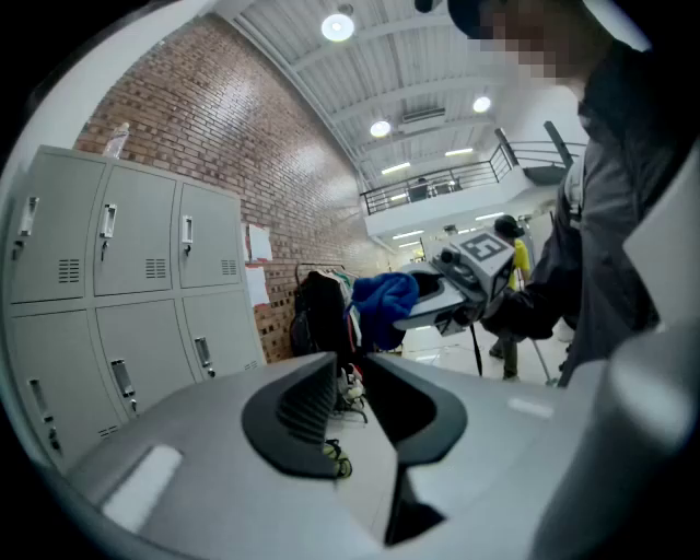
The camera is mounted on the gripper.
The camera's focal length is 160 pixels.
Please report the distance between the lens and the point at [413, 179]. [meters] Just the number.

4.320

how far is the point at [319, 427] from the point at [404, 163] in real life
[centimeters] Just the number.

555.2

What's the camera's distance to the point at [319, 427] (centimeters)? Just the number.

8.4

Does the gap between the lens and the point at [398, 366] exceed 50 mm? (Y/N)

Y

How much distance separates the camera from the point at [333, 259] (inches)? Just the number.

93.2

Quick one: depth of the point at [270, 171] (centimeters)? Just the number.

148.7

